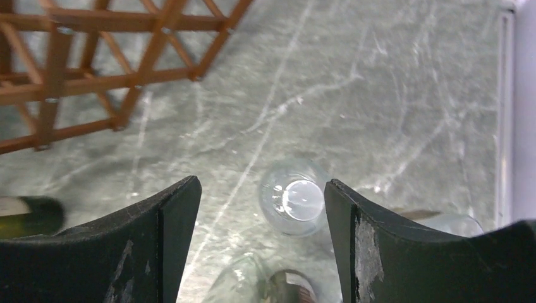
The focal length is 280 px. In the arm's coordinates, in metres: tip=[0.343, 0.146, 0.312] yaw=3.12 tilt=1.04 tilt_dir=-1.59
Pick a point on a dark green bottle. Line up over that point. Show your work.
Dark green bottle: pixel (32, 214)
Going straight down, the gripper lands at: (271, 193)
Offset right in the picture ~ -0.336 m
Offset up in the picture ~ -0.032 m
Picture right, in the arm's axes = (cos(yaw), sin(yaw)) = (cos(3.12), sin(3.12)) = (-1.000, 0.022)
Picture up, in the arm's axes = (-sin(yaw), cos(yaw)) = (-0.022, -1.000)
Move = offset right * picture right + offset up * picture up = -0.336 * (-1.000, 0.022) + (-0.032) * (-0.022, -1.000) = (0.337, 0.025) m
Target = tip + move = (0.343, 0.146) + (0.337, 0.025) = (0.680, 0.171) m
Length of the move = sqrt(0.337**2 + 0.025**2) = 0.338 m
Already lined up (within 0.02 m)? 0.338 >= 0.02, so no
